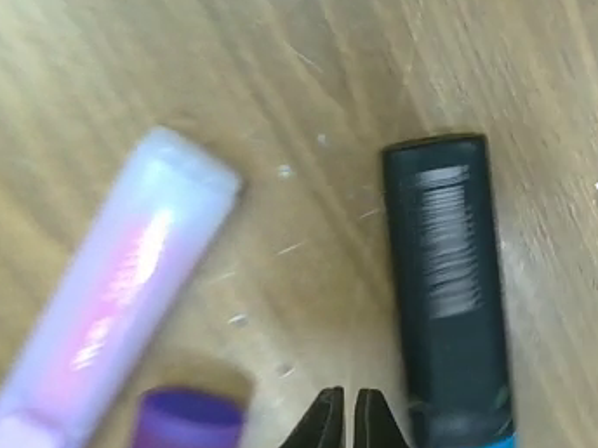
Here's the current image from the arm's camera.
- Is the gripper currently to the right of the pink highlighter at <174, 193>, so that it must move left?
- yes
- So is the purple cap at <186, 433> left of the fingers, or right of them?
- Looks like left.
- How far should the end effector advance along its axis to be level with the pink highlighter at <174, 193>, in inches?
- That'd be 1.3 inches.
